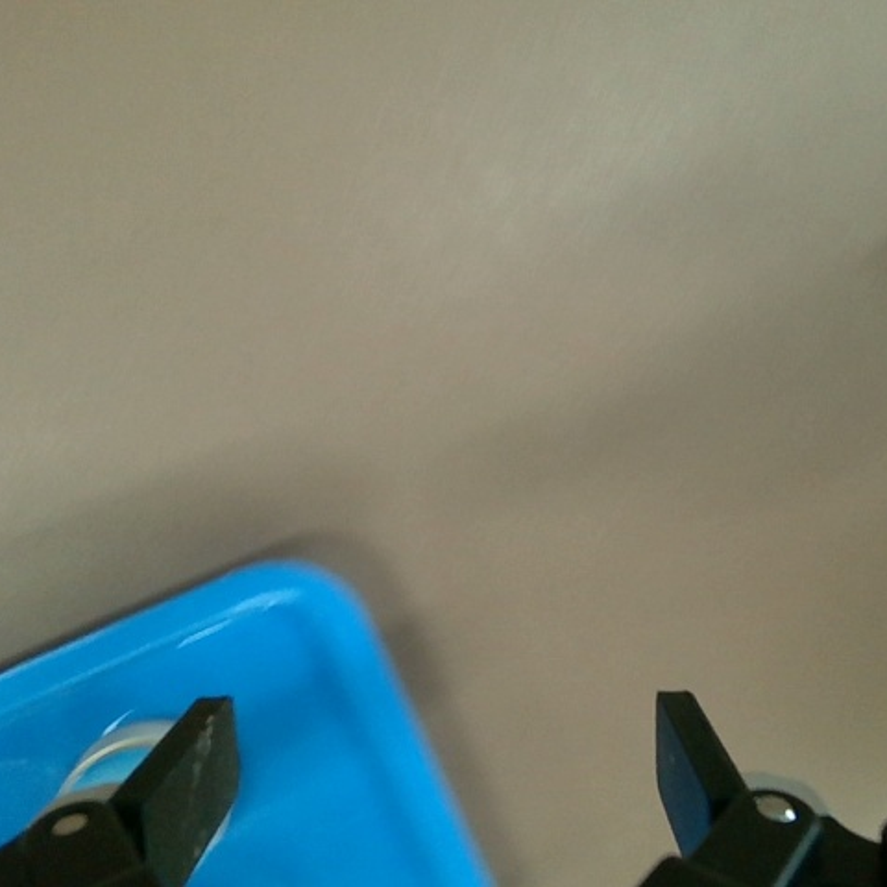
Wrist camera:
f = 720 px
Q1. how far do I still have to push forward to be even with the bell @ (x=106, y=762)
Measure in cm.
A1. 10.7

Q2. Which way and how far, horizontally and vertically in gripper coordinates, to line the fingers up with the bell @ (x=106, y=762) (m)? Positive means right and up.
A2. -0.140, -0.077

